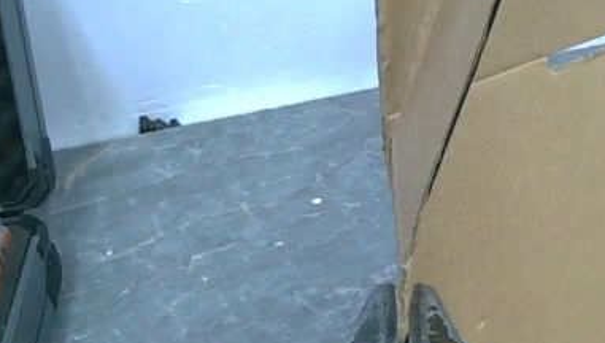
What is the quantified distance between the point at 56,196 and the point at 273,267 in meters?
0.202

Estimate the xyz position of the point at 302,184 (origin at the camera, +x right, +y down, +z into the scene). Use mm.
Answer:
(2, 12, 570)

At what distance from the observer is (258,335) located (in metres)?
0.447

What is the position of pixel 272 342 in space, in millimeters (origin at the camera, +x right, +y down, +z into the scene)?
(-18, 109, 441)

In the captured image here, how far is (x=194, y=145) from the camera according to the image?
0.629m

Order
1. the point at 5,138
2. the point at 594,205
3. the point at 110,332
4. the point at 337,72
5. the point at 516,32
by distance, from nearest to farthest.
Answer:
the point at 516,32 < the point at 594,205 < the point at 110,332 < the point at 5,138 < the point at 337,72

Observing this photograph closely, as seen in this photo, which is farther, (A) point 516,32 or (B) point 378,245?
(B) point 378,245

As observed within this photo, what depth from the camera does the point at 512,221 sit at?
185 mm

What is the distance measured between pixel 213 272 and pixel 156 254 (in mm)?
48

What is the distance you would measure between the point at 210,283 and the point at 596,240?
330 millimetres

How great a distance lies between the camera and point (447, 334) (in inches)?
4.40

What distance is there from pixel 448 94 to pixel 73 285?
41.6 cm

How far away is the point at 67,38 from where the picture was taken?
0.627 meters

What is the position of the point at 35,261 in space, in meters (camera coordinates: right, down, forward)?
(-0.163, 0.057, 0.457)

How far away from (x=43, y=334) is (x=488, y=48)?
0.374 m

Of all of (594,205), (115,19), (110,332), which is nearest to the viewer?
(594,205)

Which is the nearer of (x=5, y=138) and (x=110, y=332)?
(x=110, y=332)

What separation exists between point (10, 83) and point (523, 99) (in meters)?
0.411

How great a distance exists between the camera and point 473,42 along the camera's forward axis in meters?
0.139

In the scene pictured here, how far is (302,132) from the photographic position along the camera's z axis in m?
0.631

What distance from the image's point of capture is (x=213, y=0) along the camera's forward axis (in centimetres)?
63.8

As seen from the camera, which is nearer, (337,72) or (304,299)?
(304,299)

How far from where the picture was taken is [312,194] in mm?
559
